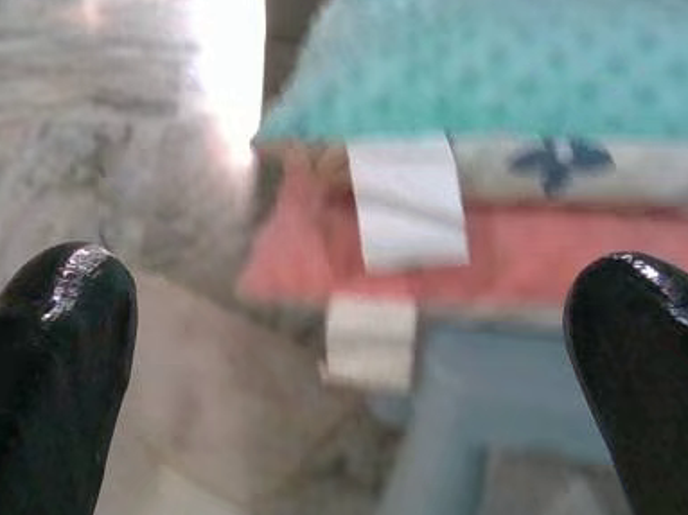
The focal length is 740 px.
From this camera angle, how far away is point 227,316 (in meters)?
0.903

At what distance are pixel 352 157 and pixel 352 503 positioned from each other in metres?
0.463

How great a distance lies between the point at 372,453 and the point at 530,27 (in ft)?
1.676

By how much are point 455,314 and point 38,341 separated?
340 mm

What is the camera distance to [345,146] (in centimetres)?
34.5

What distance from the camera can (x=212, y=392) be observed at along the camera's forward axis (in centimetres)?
80.8

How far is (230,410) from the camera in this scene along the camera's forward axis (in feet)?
2.602

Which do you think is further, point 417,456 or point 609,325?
point 417,456

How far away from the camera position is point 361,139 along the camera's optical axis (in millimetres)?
344

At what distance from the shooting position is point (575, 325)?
104 millimetres

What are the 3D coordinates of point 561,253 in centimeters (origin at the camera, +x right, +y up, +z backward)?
(11.2, 0.2, -38.2)

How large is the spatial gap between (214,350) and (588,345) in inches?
30.87

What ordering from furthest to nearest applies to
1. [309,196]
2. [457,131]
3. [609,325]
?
[309,196], [457,131], [609,325]

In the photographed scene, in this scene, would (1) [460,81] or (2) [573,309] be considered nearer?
(2) [573,309]

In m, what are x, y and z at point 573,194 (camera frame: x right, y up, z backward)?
(0.114, 0.032, -0.367)

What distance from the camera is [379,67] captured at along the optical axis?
1.177 feet

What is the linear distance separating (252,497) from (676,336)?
0.674 metres

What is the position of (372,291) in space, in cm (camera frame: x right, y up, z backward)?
(1.5, -1.8, -39.2)

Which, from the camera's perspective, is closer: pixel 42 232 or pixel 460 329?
pixel 460 329

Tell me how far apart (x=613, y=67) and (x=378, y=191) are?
0.134m

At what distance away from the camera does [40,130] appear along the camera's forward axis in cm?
127.8

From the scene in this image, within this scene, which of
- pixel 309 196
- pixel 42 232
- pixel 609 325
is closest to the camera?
pixel 609 325

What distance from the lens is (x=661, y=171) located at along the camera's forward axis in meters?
0.357
